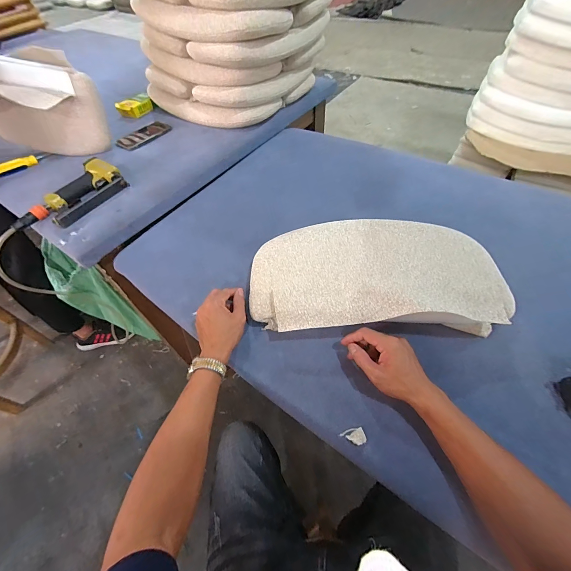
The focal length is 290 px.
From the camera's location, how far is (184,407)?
0.38 metres

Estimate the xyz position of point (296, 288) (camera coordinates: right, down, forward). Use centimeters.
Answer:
(1.8, 0.6, 48.3)

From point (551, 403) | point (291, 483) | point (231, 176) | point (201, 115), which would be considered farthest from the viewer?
point (291, 483)

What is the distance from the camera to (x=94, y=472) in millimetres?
1067

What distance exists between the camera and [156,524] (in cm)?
28.3

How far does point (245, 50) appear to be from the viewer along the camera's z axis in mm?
709

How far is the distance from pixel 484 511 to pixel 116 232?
2.597 ft

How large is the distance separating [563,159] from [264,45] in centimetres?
96.0

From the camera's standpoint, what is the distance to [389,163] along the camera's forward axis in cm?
78.3

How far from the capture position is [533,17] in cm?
77.4

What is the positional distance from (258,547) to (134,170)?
0.88m

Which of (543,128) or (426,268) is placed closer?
(426,268)

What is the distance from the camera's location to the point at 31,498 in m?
1.02

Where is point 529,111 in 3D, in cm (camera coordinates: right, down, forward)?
(76.9, -54.8, 91.0)

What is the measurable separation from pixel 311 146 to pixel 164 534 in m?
0.85

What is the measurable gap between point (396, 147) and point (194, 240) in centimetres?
234.5

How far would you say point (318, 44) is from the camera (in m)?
0.90

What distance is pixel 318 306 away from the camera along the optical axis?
461 mm

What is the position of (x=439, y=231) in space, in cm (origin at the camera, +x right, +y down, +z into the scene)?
(29.4, -10.3, 55.2)

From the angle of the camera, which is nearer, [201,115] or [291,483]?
[201,115]

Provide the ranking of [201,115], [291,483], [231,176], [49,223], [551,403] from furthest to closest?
[291,483] → [201,115] → [231,176] → [49,223] → [551,403]

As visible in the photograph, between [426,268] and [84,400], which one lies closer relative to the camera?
[426,268]

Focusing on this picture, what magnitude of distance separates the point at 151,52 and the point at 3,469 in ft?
5.10
